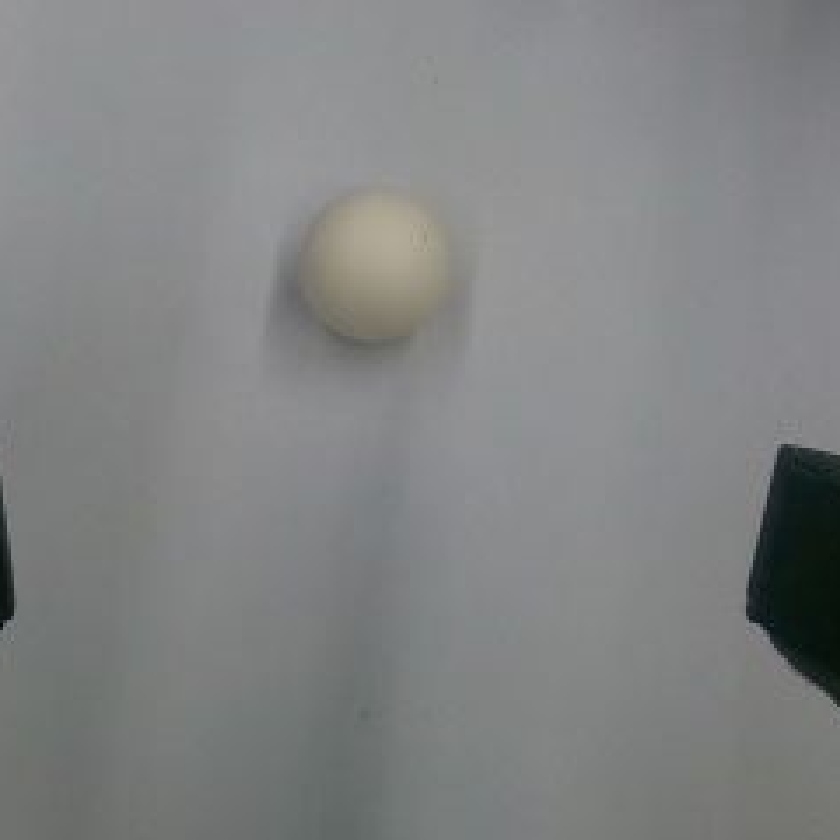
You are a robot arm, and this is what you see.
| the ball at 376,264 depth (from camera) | 18.8 cm |
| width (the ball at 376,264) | 4.1 cm |
